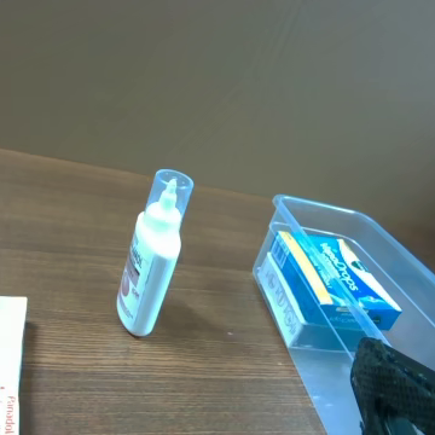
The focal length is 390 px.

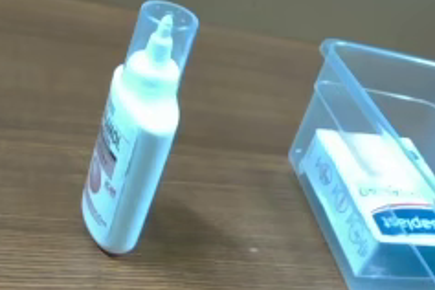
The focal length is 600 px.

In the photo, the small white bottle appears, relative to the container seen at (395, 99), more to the left.
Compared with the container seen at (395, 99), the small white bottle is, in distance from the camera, closer.
